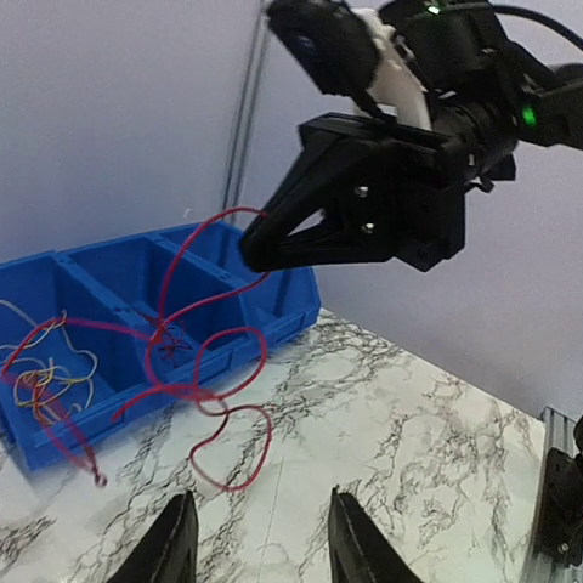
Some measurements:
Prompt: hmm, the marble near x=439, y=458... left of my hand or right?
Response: right

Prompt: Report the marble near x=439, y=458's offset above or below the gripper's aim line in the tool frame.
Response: down by 27.3 centimeters

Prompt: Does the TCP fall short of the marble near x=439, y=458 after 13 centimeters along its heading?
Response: yes

